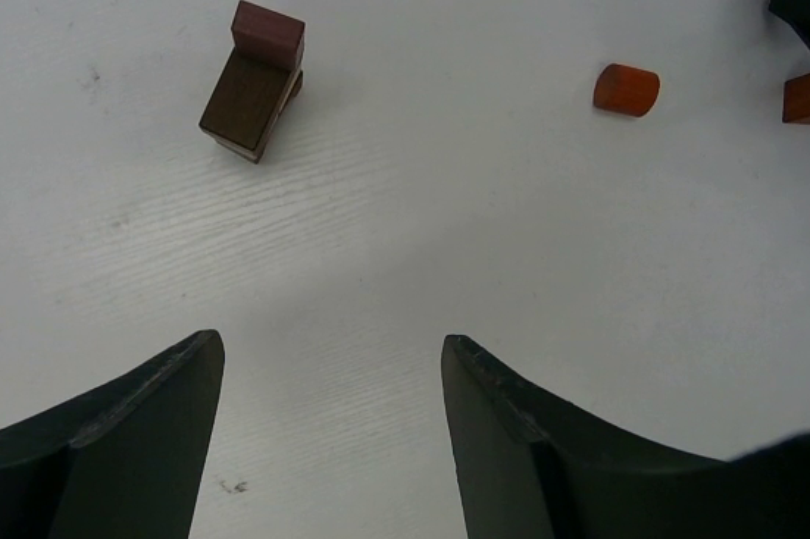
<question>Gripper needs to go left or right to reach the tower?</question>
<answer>The side of the gripper that the tower is on is the left.</answer>
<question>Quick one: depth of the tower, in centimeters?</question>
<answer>The distance between the camera and the tower comes out to 27.2 centimeters.</answer>
